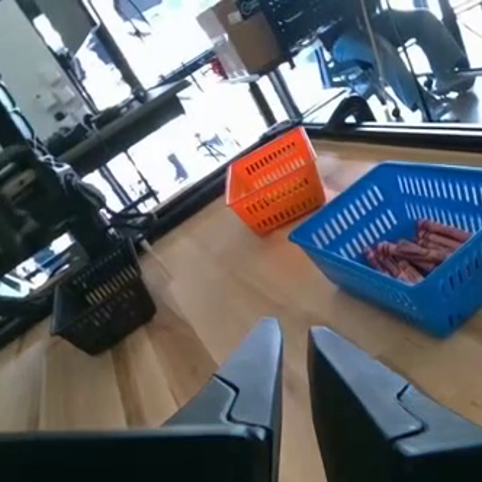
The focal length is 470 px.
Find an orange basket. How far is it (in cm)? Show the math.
Position in the image: (275, 193)
Edge pixels: (230, 206), (315, 163)
Size in pixels = √((315 − 230)² + (206 − 163)²) = 95 px
Physical size ≈ 10.4 cm
Distance from the camera = focal length × physical size / size in pixels = 470 × 10.4 / 95 = 51.5 cm
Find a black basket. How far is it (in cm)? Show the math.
Position in the image: (103, 304)
Edge pixels: (58, 334), (139, 277)
Size in pixels = √((139 − 58)² + (334 − 277)²) = 99 px
Physical size ≈ 10.1 cm
Distance from the camera = focal length × physical size / size in pixels = 470 × 10.1 / 99 = 47.9 cm
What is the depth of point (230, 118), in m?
3.434
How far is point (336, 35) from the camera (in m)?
2.532
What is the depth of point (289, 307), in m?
0.409
